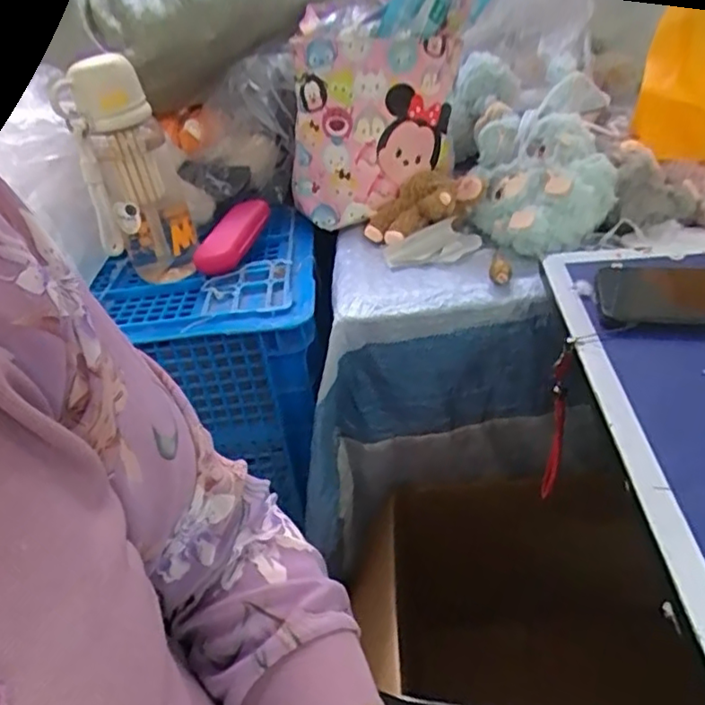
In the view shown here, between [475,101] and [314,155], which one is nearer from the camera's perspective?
[314,155]

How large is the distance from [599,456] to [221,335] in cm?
42.7

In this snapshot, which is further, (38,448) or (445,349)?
(445,349)

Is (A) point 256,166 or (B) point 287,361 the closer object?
(B) point 287,361

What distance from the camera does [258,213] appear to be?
72.4 centimetres

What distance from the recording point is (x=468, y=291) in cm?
60.6

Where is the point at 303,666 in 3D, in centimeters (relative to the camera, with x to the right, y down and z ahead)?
(-2.3, 14.9, 29.9)

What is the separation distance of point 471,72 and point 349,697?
72.0cm

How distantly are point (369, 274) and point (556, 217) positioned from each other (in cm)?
19.2

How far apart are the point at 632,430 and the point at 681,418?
0.119 ft

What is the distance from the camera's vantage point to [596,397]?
1.408 ft

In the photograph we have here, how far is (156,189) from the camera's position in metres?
0.65

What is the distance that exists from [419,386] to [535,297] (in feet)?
0.46

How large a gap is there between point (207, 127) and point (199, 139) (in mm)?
20

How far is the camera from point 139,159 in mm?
635

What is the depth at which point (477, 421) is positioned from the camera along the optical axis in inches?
25.97

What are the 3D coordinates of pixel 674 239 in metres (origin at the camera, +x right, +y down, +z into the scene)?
(0.309, -0.108, 0.603)

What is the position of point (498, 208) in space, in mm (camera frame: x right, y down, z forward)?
(152, -150, 655)

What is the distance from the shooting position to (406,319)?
594mm

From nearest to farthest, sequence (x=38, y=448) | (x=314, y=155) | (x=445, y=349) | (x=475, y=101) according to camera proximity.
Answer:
(x=38, y=448)
(x=445, y=349)
(x=314, y=155)
(x=475, y=101)

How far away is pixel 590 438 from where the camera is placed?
685 millimetres

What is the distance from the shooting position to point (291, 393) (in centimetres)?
66.1

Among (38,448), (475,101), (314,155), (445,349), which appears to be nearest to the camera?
(38,448)
